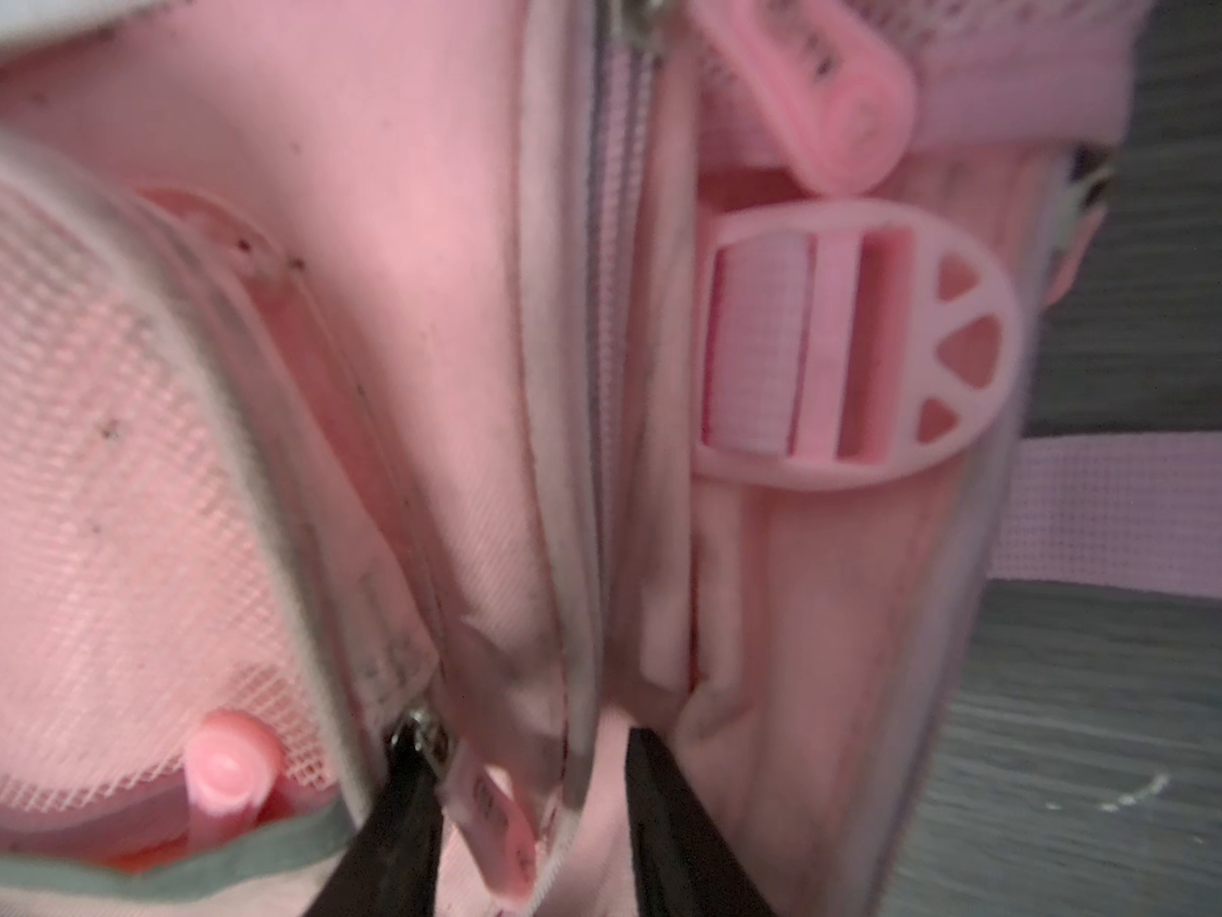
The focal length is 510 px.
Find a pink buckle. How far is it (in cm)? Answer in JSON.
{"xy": [838, 393], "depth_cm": 6.7}
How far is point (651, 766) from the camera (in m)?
0.08
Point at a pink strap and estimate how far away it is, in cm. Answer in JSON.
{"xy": [1148, 520], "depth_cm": 8.9}
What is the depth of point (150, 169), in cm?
5.8
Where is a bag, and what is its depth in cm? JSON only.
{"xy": [435, 374], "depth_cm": 6.7}
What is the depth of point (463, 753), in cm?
8.2
